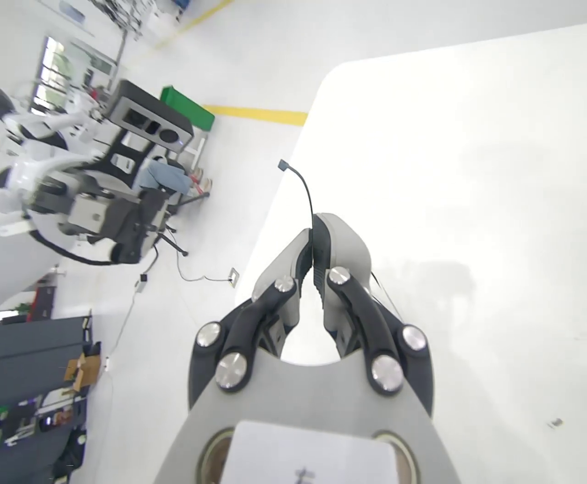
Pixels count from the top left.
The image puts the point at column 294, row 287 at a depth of 3.2 inches.
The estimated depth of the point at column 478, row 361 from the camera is 8.7 inches.
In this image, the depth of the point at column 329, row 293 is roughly 3.3 inches.
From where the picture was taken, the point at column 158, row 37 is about 152.0 inches away.
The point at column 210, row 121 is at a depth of 89.9 inches.
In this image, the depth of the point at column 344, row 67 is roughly 16.5 inches.
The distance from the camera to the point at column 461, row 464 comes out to 8.4 inches.
